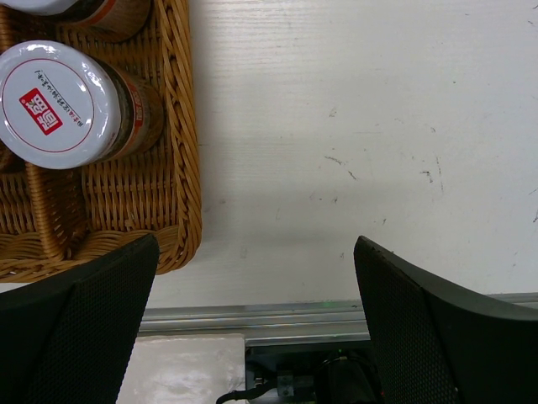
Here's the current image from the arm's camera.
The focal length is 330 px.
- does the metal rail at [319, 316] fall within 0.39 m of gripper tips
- Yes
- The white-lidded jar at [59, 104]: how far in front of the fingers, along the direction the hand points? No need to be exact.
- Approx. 0.06 m
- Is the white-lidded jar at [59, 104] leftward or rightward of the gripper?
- Left
